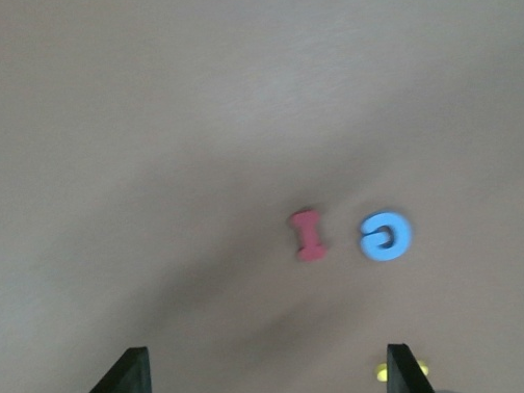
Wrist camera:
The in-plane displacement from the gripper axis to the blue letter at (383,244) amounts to 6.8 centimeters to the right and 2.2 centimeters up.
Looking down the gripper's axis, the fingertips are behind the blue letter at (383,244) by 10.1 centimeters.
